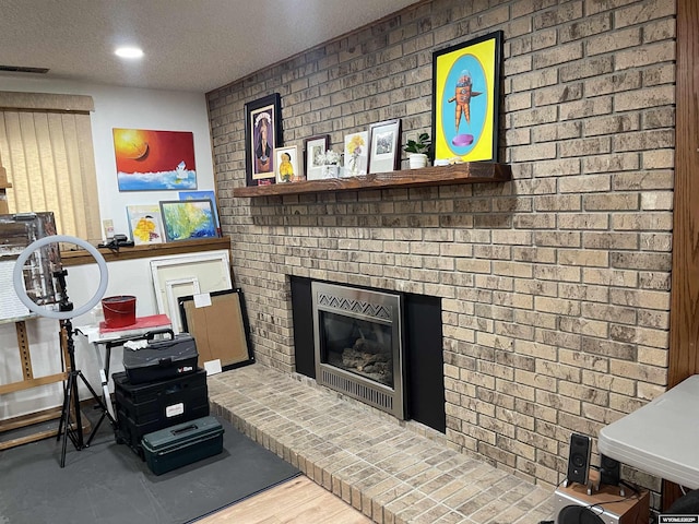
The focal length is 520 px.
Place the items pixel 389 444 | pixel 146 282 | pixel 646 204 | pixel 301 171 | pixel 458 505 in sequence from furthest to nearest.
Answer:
pixel 146 282 → pixel 301 171 → pixel 389 444 → pixel 458 505 → pixel 646 204

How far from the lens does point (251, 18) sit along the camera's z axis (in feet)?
8.84

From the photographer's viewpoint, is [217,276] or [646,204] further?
[217,276]

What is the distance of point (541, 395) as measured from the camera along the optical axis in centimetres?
228

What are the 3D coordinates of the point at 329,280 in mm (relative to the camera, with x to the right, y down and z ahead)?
(-134, 120, 3461)

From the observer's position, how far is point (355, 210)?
316 cm

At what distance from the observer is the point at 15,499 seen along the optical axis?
8.82 feet

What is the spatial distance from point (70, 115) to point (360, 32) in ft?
7.45

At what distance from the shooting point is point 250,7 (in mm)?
2543

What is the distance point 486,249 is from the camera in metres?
2.43

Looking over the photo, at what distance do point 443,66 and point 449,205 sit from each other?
0.67 m

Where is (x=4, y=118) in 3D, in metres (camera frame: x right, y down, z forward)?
(-2.34, -0.98, 3.54)

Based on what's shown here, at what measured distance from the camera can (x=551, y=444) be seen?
227cm

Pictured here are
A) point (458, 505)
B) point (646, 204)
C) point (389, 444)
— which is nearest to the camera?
point (646, 204)

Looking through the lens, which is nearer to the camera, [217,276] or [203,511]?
[203,511]

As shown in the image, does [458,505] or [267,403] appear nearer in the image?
[458,505]

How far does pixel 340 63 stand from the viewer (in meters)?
3.13

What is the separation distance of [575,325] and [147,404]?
2324 millimetres

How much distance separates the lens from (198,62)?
137 inches

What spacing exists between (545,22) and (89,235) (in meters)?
3.40

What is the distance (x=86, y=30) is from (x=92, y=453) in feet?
7.94

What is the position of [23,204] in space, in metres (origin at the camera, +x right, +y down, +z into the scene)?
(-2.26, -0.40, 3.62)

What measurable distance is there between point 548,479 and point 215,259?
3.06 metres
